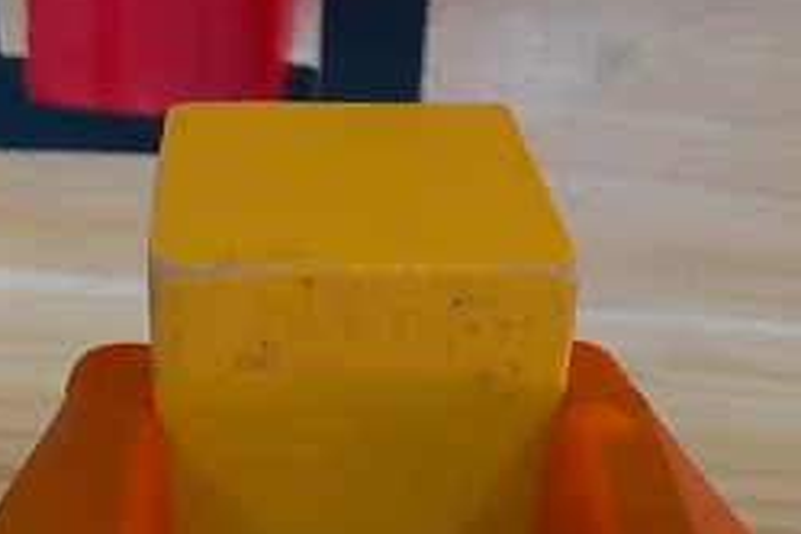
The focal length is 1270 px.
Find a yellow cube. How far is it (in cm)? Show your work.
Location: (361, 265)
Edges: (152, 349), (567, 349)
Size in pixels = 567 − 152 = 415 px
True size ≈ 4.1 cm
Depth = focal length × true size / size in pixels = 1270 × 4.1 / 415 = 12.5 cm
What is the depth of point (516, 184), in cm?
13.2
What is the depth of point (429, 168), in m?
0.135
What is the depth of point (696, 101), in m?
0.235
